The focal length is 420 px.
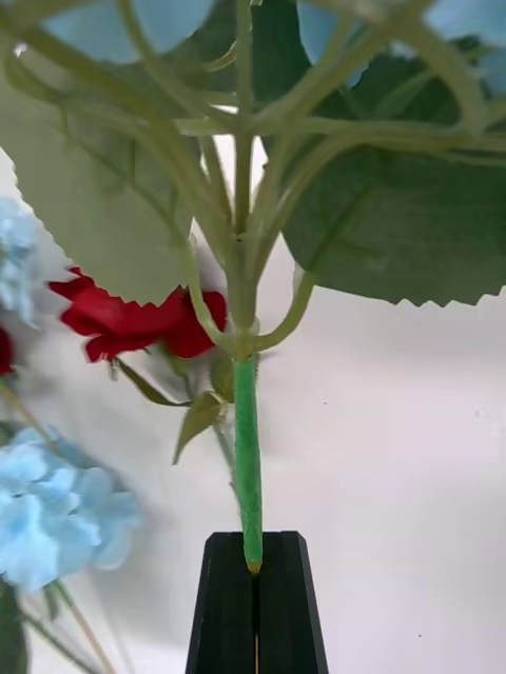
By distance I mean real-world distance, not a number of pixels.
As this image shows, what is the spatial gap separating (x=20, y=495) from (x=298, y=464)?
0.646ft

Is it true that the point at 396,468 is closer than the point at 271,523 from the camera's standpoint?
Yes

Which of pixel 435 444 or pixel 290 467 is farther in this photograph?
pixel 290 467

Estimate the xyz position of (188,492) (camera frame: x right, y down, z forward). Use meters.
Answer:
(-0.047, 0.121, 0.325)

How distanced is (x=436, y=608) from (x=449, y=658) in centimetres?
4.1

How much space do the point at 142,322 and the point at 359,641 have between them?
0.285 m

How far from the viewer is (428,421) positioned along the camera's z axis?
0.258 metres

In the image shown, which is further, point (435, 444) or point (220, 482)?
point (220, 482)

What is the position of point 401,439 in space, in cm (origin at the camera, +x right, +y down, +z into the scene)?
(9.9, 6.5, 26.5)

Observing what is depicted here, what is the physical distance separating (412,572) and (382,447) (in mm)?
94

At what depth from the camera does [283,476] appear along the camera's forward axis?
297mm

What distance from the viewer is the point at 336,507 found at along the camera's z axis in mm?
289

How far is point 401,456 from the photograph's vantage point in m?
0.268

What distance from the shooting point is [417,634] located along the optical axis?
0.291 meters

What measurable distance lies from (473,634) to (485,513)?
9.3 centimetres

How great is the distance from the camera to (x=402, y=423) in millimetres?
263

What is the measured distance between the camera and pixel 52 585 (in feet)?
1.301

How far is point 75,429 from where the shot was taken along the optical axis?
0.347 metres

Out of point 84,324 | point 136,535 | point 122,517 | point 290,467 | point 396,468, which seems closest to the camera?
point 84,324

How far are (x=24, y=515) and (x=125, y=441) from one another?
0.277 feet

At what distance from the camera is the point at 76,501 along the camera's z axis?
29.6cm

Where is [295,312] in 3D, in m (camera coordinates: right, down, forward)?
(0.030, -0.017, 0.264)

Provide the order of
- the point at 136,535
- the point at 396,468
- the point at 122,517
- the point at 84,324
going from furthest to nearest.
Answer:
the point at 136,535 → the point at 122,517 → the point at 396,468 → the point at 84,324
